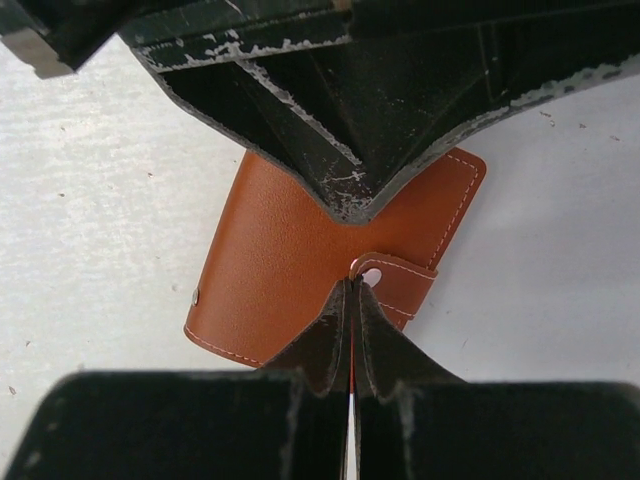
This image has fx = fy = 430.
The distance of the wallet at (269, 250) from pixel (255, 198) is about 2 centimeters.
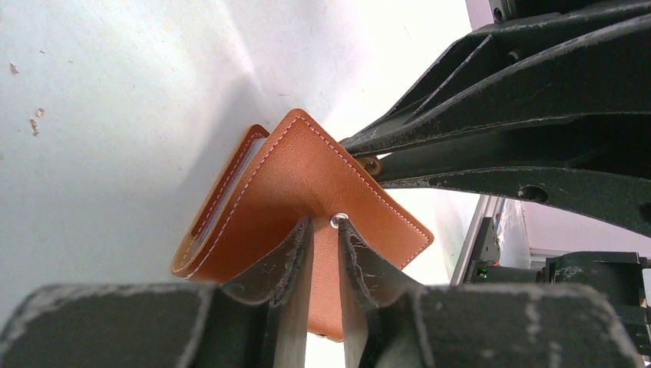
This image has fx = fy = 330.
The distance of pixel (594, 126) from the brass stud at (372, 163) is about 8 centimeters.
